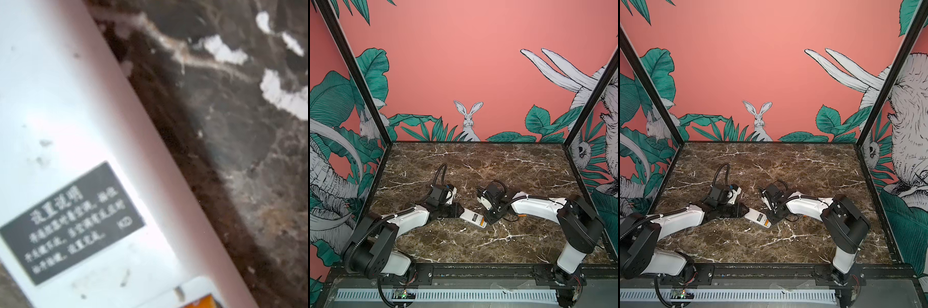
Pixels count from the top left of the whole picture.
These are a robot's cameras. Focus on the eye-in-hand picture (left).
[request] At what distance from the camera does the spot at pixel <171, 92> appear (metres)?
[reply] 0.100 m
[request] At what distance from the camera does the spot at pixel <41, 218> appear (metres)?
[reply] 0.100 m
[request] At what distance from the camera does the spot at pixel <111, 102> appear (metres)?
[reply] 0.089 m
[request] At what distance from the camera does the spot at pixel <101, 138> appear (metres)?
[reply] 0.090 m
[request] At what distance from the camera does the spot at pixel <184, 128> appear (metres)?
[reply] 0.100 m
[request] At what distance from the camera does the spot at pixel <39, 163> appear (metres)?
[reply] 0.098 m
